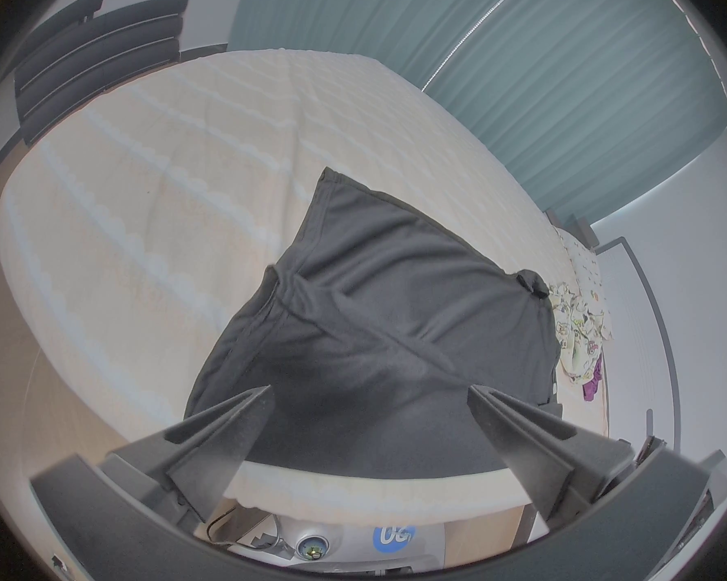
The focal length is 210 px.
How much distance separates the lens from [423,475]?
0.14 metres

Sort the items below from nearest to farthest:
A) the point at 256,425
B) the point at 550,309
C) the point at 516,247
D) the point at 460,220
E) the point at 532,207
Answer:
the point at 256,425, the point at 460,220, the point at 550,309, the point at 516,247, the point at 532,207

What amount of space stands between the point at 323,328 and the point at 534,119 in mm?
1752

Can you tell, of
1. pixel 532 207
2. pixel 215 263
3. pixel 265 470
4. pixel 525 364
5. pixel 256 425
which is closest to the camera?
pixel 256 425

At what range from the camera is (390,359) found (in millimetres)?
168

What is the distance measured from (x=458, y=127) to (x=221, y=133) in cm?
100.1

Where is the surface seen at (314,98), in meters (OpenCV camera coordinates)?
(-0.093, -0.355, 0.300)

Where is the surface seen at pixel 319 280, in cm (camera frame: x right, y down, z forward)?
(-3.5, -0.8, 16.7)

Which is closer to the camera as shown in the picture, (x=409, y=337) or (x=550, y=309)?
(x=409, y=337)

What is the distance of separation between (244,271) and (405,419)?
0.17m

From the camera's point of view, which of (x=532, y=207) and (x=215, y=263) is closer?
(x=215, y=263)

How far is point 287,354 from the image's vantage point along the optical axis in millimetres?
133

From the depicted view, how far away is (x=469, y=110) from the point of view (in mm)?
1005

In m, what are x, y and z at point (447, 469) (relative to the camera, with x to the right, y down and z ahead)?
(0.077, 0.168, 0.152)

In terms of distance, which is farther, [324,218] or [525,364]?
[525,364]

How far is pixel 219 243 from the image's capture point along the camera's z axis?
0.15 meters

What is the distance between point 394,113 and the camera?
42.9 centimetres

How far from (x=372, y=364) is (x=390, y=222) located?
0.526ft

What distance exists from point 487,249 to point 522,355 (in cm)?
20.5

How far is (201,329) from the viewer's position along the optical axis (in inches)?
4.84

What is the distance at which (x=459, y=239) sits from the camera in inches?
11.92

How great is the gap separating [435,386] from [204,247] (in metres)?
0.23

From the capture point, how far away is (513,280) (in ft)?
1.20
